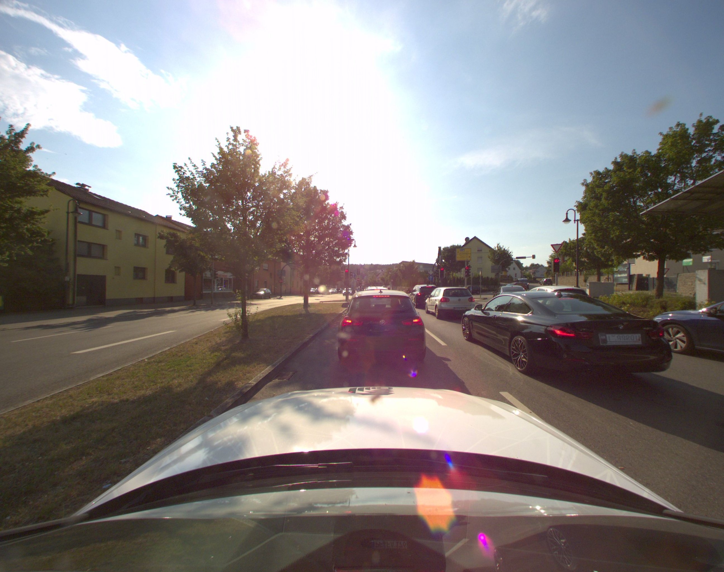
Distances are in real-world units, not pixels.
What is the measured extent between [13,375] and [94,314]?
15.1m

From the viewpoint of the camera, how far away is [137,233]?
2229 centimetres

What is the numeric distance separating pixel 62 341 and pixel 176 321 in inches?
177

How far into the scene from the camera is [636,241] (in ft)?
44.1

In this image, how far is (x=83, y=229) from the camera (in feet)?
59.4

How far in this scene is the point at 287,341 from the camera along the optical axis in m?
6.89

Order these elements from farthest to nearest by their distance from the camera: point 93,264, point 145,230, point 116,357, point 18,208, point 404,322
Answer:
point 145,230
point 93,264
point 18,208
point 116,357
point 404,322

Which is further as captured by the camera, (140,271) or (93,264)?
(140,271)

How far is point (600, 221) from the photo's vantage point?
12.9m

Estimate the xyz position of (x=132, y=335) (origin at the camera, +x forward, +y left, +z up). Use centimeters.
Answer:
(898, 776, -166)

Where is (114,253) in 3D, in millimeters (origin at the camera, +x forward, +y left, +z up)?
(20388, 18998, 2323)

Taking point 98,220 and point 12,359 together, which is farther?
point 98,220

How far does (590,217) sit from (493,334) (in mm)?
10636

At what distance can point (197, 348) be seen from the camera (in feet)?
20.1

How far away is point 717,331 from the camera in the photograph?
511 centimetres

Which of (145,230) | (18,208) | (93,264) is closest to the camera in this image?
(18,208)

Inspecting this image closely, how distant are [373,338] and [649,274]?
2124 inches

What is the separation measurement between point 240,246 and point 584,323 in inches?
266

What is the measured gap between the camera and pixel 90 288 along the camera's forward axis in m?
18.8

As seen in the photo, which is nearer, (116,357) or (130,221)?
(116,357)

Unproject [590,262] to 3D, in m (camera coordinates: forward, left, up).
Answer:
(23.87, -19.66, 1.90)

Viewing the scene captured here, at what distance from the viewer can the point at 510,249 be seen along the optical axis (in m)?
58.0

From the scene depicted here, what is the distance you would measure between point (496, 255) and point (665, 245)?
47.3 meters
